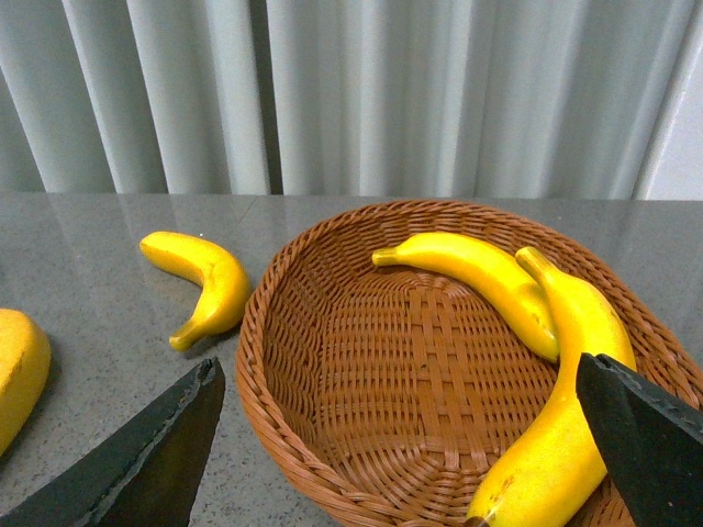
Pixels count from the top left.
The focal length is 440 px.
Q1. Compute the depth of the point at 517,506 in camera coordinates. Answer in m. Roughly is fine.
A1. Depth: 0.18 metres.

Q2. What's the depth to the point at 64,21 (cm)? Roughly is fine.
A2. Around 57 centimetres.

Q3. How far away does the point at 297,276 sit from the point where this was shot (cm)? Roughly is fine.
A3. 34 centimetres.

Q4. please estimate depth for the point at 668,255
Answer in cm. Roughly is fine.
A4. Its depth is about 47 centimetres.

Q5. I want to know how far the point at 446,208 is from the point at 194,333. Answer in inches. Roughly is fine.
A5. Around 10 inches.

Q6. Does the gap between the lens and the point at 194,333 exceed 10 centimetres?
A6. Yes

